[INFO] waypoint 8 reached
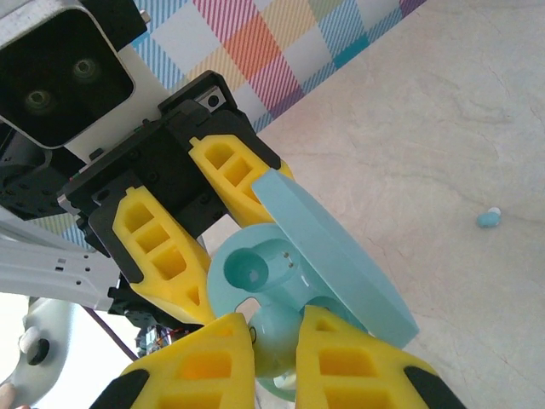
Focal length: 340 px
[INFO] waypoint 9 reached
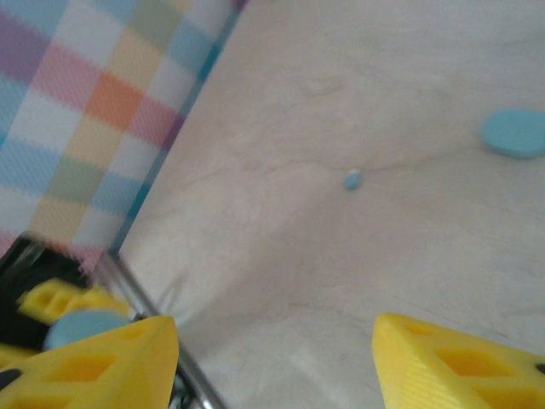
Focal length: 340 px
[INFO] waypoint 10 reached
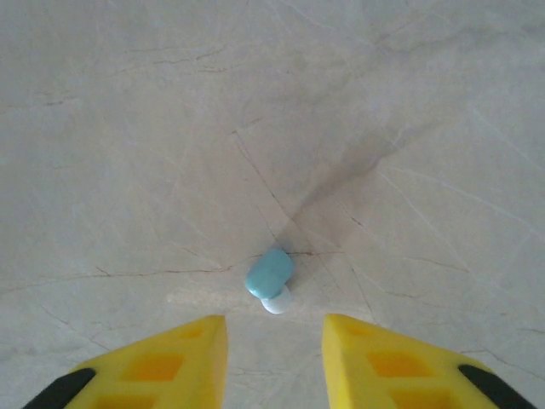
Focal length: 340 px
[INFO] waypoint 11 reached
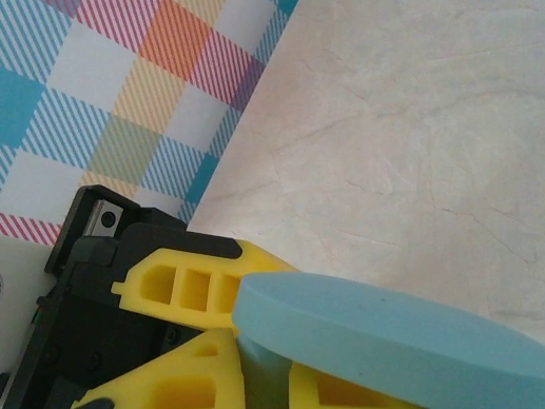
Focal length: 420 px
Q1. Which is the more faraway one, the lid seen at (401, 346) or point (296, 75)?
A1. point (296, 75)

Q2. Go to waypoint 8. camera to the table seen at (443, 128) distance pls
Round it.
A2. approximately 48 cm

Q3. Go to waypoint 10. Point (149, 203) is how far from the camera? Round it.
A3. approximately 15 cm

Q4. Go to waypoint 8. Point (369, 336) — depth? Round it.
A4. approximately 7 cm

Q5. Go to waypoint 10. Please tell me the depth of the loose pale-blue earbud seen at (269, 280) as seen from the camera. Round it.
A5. approximately 14 cm

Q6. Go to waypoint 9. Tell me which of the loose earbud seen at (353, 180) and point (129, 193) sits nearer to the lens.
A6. the loose earbud seen at (353, 180)

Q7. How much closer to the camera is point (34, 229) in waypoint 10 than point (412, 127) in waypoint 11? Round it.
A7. 28 cm

